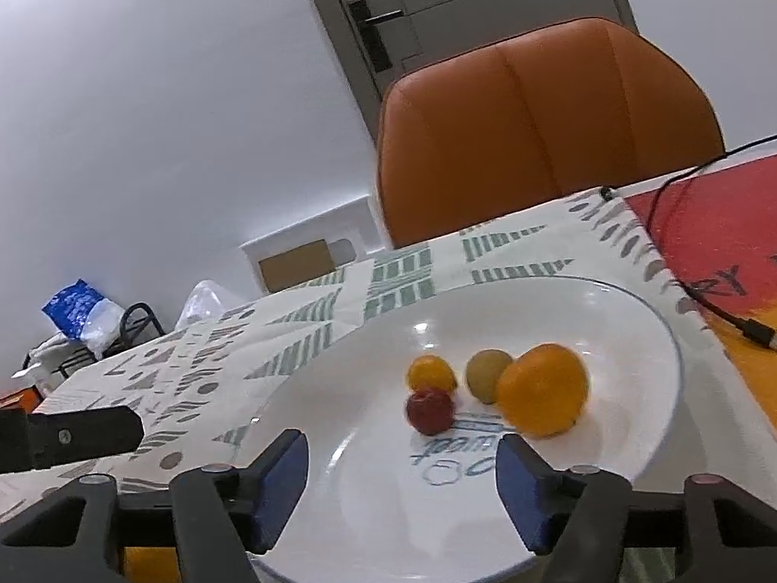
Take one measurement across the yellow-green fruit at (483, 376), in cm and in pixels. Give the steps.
Real span ≈ 2.5 cm
Edges: (475, 396), (495, 349)
Span in pixels = √((495 − 475)² + (396 − 349)²) = 51 px
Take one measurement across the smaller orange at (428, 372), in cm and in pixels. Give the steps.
Real span ≈ 2.3 cm
Edges: (407, 372), (454, 373)
Span in pixels = √((454 − 407)² + (373 − 372)²) = 47 px
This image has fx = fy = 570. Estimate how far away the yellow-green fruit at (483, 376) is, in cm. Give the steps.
Distance = focal length × real span ÷ span in pixels = 570 × 2.5 ÷ 51 = 27.9 cm
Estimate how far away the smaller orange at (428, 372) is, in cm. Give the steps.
Distance = focal length × real span ÷ span in pixels = 570 × 2.3 ÷ 47 = 27.9 cm
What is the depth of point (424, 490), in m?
0.244
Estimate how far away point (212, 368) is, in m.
0.464
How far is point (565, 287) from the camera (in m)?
0.285
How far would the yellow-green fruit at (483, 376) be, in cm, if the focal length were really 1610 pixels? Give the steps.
Distance = focal length × real span ÷ span in pixels = 1610 × 2.5 ÷ 51 = 78.9 cm
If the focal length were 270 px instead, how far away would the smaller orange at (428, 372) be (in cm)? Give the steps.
Distance = focal length × real span ÷ span in pixels = 270 × 2.3 ÷ 47 = 13.2 cm
